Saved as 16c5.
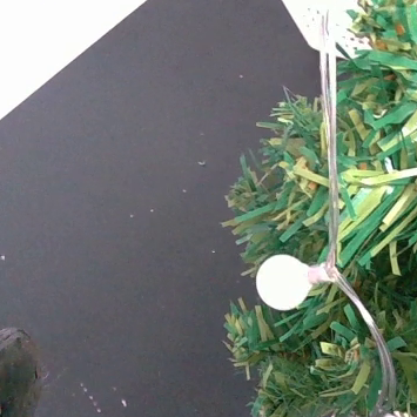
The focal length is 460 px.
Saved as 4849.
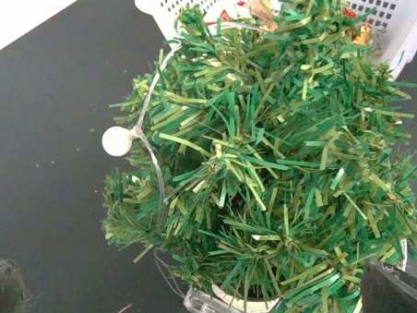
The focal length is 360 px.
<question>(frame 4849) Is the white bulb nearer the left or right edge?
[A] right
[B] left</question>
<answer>[B]</answer>
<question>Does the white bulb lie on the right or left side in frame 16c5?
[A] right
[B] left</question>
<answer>[A]</answer>
